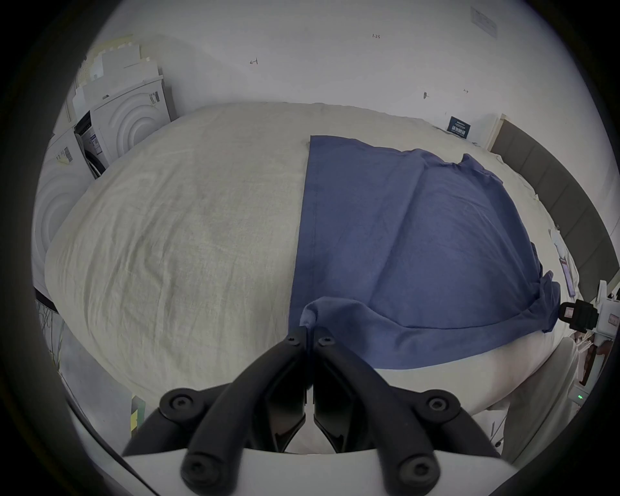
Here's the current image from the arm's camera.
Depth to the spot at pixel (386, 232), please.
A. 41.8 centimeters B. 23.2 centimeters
B. 23.2 centimeters

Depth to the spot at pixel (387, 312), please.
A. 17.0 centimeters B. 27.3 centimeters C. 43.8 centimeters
A. 17.0 centimeters

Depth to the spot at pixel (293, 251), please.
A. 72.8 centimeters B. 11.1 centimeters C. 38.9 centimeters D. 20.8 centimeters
D. 20.8 centimeters

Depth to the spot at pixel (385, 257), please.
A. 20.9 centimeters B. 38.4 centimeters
A. 20.9 centimeters

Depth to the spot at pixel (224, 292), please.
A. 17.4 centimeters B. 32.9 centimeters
A. 17.4 centimeters

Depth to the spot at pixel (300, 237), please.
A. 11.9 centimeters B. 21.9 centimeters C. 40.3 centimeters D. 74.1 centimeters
B. 21.9 centimeters

